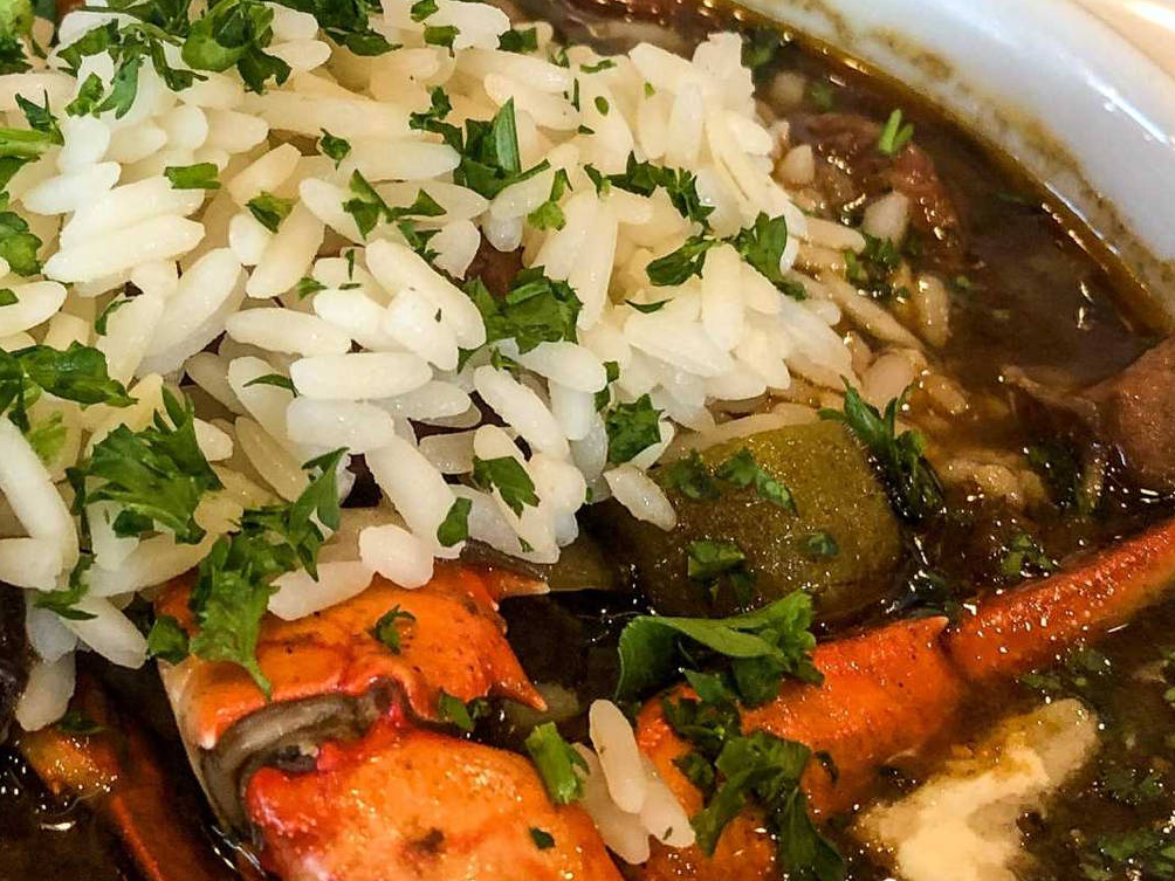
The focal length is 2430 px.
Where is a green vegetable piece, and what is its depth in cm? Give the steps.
Position in the image: (767, 530)
Edge pixels: (605, 537), (893, 515)
Apparent span = sqrt((893 - 605)^2 + (537 - 515)^2) = 289 px
Physical span: about 2.2 cm
Depth = focal length * physical span / apparent span = 2430 * 2.2 / 289 = 18.5 cm
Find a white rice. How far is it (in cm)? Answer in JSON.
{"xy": [174, 330], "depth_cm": 16.9}
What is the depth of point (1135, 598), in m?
0.189
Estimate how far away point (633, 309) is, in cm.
18.1
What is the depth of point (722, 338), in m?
0.180
